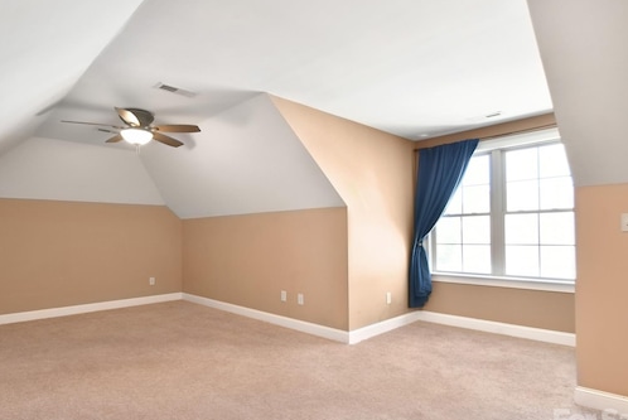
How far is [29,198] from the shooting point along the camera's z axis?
4840 mm

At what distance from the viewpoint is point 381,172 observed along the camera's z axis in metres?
4.62

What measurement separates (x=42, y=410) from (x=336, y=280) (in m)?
2.79

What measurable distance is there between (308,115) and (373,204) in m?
1.36

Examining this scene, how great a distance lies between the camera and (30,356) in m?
3.36

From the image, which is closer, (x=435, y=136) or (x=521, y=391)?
(x=521, y=391)

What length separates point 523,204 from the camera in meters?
4.44

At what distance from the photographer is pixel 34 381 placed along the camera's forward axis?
279 centimetres

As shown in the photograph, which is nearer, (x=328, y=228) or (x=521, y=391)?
(x=521, y=391)

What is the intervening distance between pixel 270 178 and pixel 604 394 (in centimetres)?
338

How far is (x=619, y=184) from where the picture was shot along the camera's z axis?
8.67 ft

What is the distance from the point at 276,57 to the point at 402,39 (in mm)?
843

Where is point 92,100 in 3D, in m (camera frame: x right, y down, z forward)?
(-2.07, -1.02, 3.32)

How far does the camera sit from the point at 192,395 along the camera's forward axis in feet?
8.74

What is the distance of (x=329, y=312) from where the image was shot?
4190 millimetres

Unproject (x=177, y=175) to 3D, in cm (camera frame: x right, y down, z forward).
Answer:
(-203, -50, 536)

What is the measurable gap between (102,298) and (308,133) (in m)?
4.20

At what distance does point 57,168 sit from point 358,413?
4.79 m

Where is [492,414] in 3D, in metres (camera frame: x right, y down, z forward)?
(1.15, 1.33, 2.54)

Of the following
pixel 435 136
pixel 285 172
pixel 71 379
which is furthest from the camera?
pixel 435 136

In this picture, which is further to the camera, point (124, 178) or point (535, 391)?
point (124, 178)

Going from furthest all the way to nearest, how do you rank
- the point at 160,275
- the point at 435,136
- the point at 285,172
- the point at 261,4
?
the point at 160,275 > the point at 435,136 > the point at 285,172 > the point at 261,4

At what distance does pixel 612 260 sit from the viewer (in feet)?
8.74
